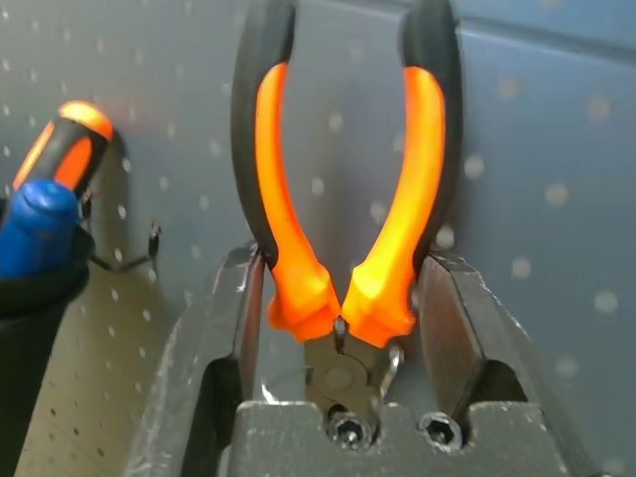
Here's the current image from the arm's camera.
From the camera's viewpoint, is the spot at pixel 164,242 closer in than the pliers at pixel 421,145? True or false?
false
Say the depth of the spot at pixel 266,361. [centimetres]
around 18.3 centimetres
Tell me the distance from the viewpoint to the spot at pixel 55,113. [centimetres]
around 20.7 centimetres
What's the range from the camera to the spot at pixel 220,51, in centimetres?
around 15.8 centimetres
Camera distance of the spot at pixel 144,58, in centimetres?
around 17.5 centimetres
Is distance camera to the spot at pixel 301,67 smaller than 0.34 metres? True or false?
true
